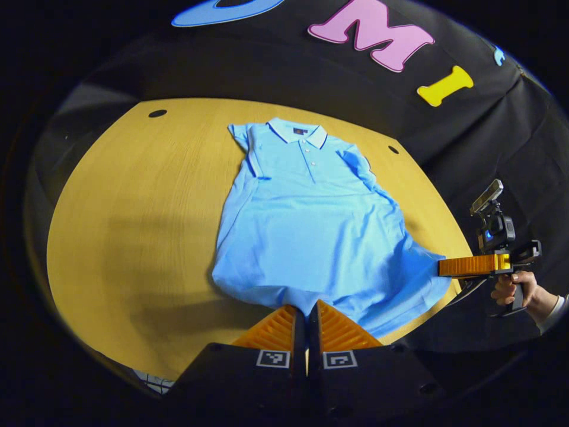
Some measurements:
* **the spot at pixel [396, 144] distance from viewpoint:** 26.3 in
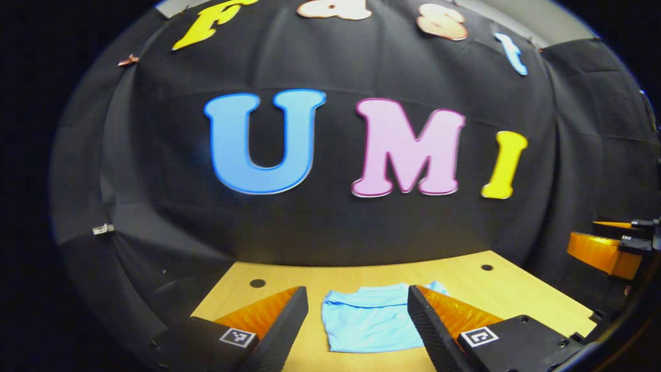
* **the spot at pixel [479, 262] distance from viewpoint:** 23.5 in
